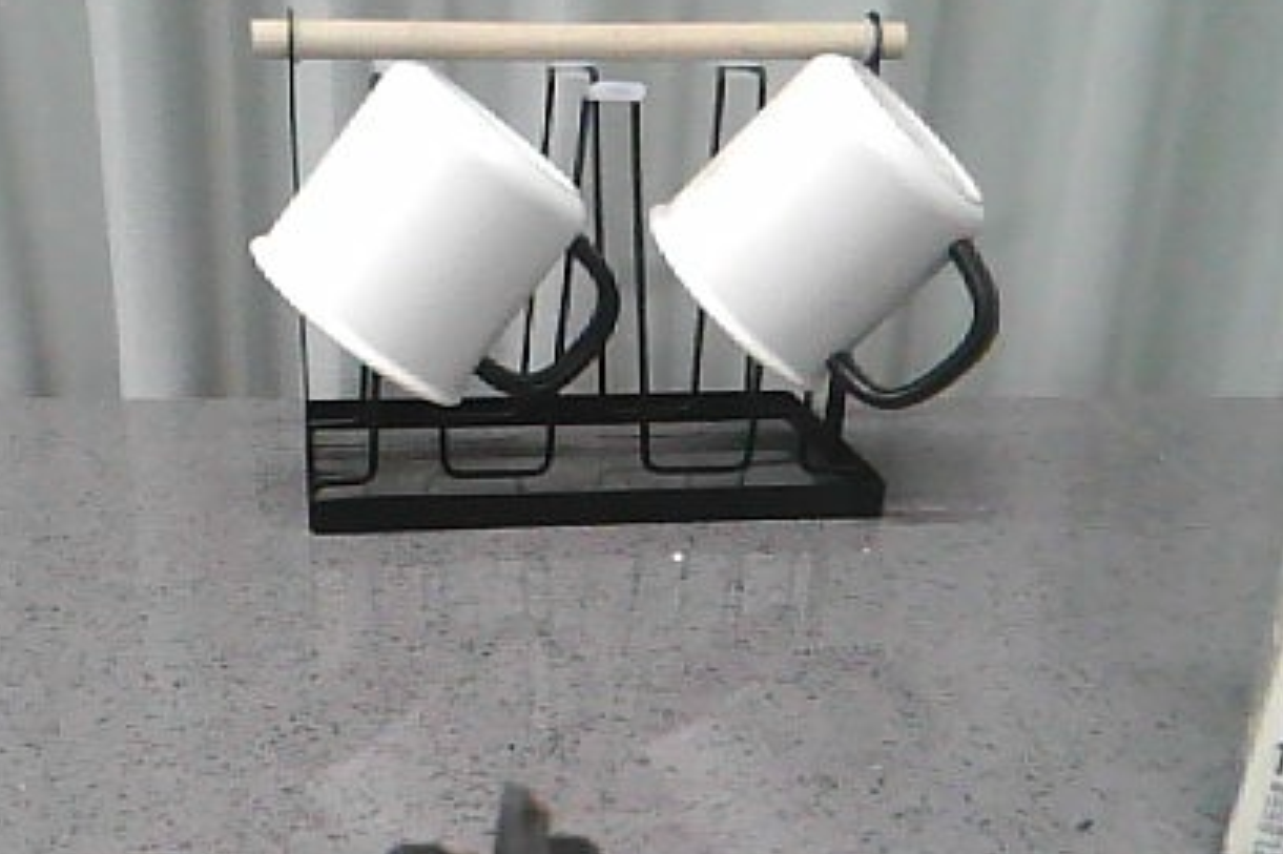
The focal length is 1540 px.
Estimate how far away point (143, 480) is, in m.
0.645
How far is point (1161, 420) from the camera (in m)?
0.727
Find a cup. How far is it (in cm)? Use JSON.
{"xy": [427, 222], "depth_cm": 51.5}
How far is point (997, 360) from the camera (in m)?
0.791
